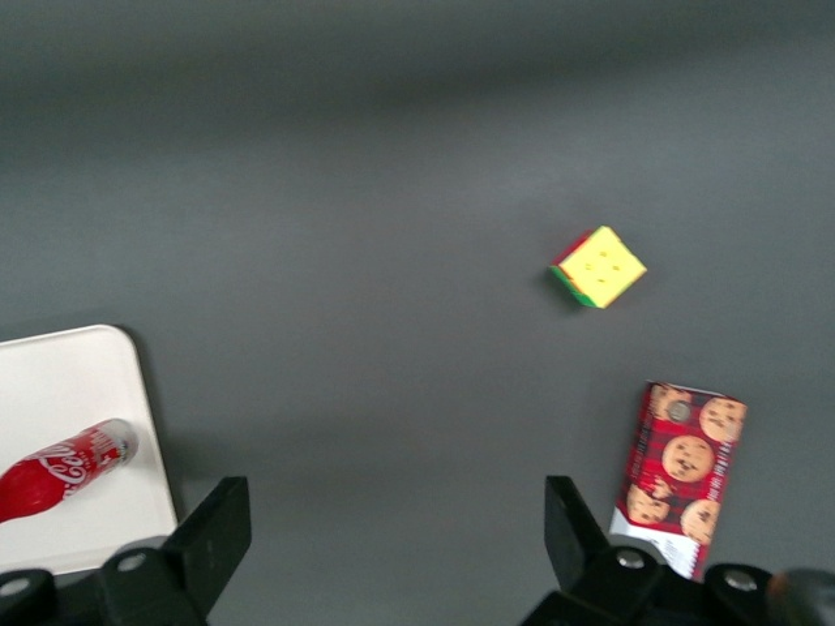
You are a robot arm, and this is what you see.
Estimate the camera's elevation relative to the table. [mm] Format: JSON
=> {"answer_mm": 531}
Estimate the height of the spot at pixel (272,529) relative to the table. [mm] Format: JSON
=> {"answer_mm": 0}
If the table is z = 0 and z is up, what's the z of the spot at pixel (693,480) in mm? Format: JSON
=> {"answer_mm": 41}
